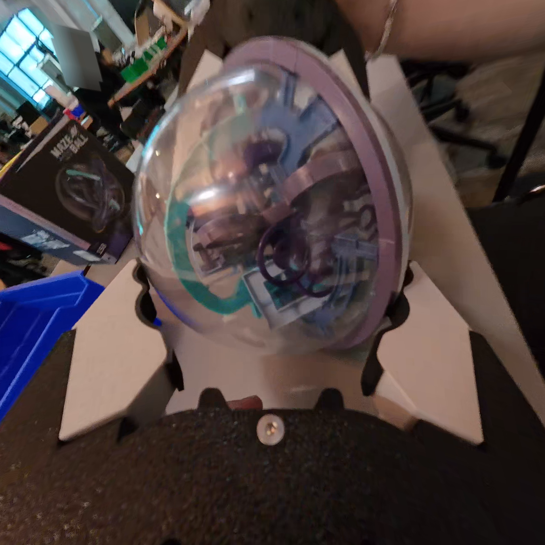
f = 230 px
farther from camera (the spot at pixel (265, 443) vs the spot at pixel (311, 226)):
The spot at pixel (311, 226)
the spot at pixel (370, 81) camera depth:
13 inches
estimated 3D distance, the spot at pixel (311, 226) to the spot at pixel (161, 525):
3 inches
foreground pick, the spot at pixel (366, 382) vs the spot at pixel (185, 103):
The spot at pixel (366, 382)
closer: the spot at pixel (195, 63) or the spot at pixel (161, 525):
The spot at pixel (161, 525)
